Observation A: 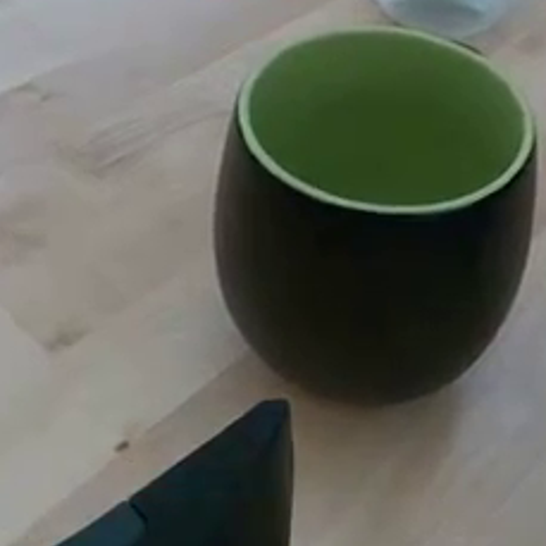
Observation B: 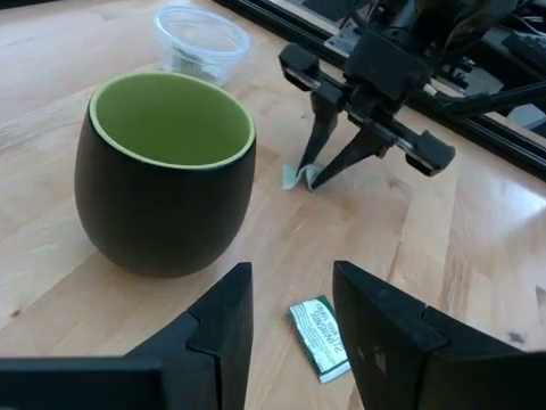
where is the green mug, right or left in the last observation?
left
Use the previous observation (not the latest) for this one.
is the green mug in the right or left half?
right
